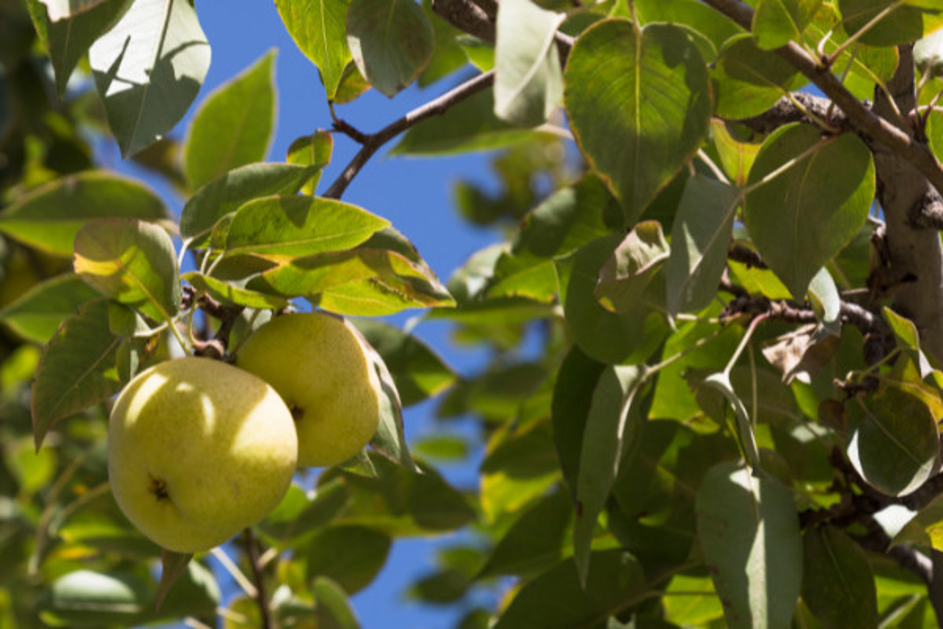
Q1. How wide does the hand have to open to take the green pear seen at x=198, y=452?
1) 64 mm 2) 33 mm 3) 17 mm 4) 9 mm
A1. 1

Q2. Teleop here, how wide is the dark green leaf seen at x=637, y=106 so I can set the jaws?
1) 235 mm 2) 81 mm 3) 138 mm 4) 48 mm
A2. 4

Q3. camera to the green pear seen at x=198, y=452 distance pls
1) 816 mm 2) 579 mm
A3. 2

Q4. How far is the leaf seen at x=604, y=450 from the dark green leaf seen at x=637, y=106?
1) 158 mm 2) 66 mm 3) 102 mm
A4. 1

